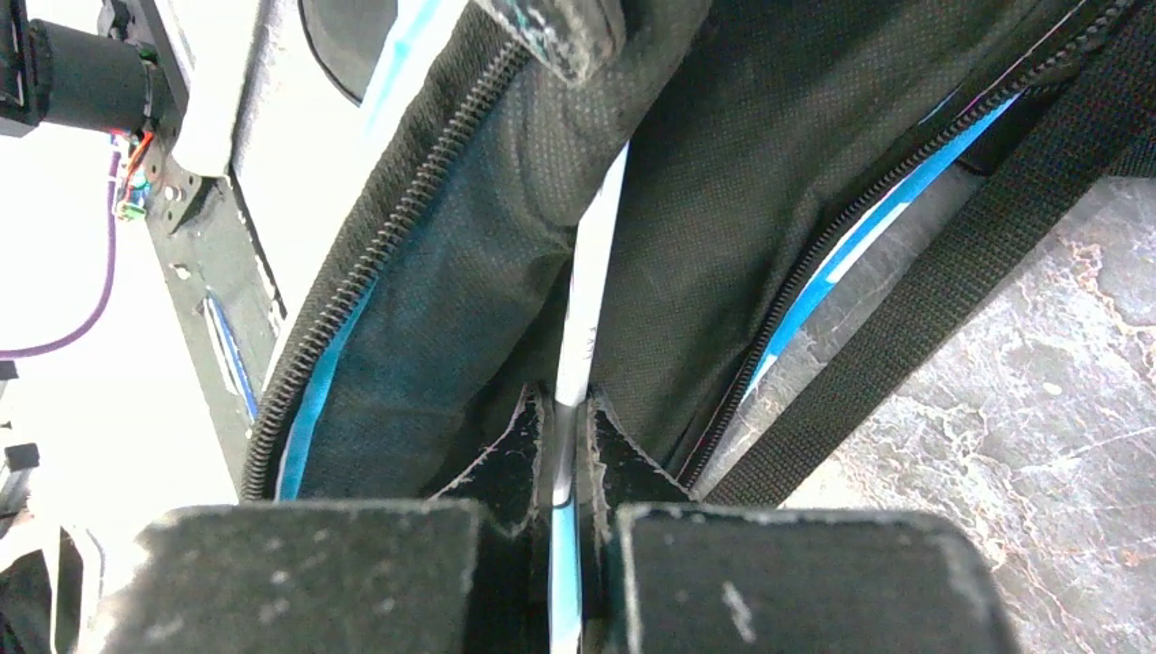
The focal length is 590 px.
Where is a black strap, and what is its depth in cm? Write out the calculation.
Pixel: (1098, 119)
Edges: (928, 249), (983, 299)
Size in the image = sqrt((983 - 928)^2 + (299 - 249)^2) = 74 px
Real size ≈ 1.9 cm
Distance = focal length * real size / size in the image = 590 * 1.9 / 74 = 15.1 cm
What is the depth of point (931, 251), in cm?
16.2
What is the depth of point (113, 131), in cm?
39.6
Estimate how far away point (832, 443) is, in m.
0.181
